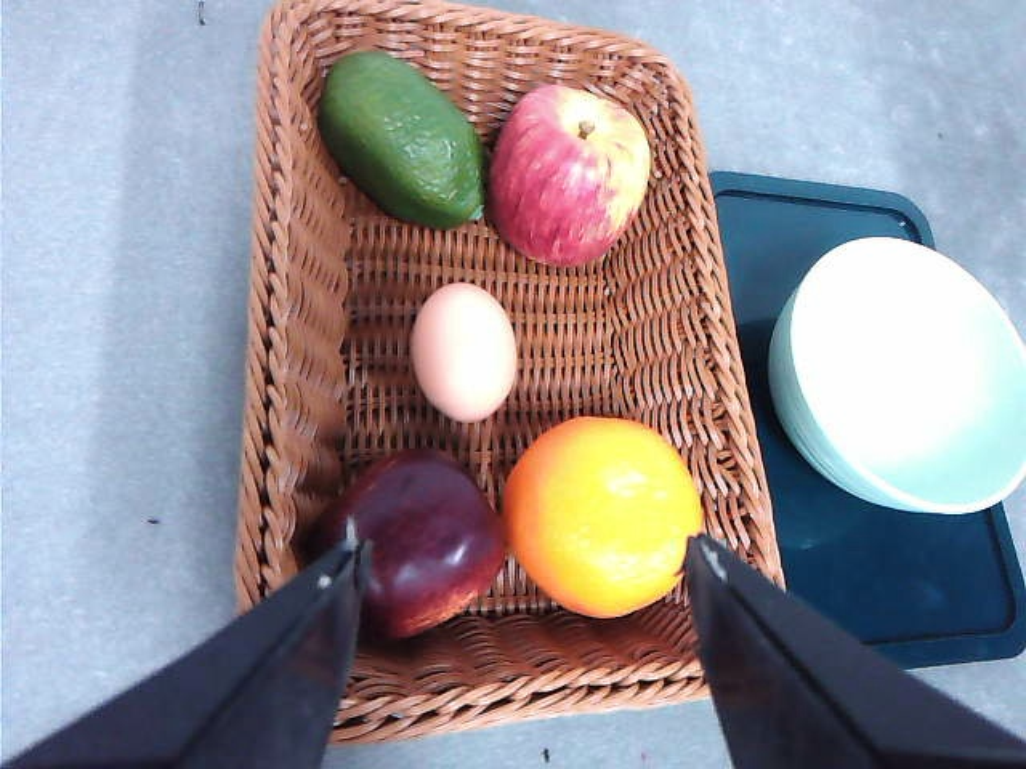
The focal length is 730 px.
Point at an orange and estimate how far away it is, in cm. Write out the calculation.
Pixel: (600, 500)
Opposite edges: (533, 444), (674, 584)
Size in the image = √((674 − 533)² + (584 − 444)²) = 199 px
Real size ≈ 7.4 cm
Depth = focal length × real size ÷ size in the image = 730 × 7.4 ÷ 199 = 27.1 cm
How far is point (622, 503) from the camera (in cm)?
26.5
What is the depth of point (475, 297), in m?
0.30
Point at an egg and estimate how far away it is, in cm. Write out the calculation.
Pixel: (460, 340)
Opposite edges: (463, 284), (463, 422)
Size in the image = 422 − 284 = 138 px
Real size ≈ 5.8 cm
Depth = focal length × real size ÷ size in the image = 730 × 5.8 ÷ 138 = 30.7 cm
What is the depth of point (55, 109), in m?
0.33
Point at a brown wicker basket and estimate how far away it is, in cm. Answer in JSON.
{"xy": [626, 335], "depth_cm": 35.5}
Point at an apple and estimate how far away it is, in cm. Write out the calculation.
Pixel: (571, 161)
Opposite edges: (540, 261), (594, 96)
Size in the image = √((594 − 540)² + (261 − 96)²) = 174 px
Real size ≈ 7.5 cm
Depth = focal length × real size ÷ size in the image = 730 × 7.5 ÷ 174 = 31.5 cm
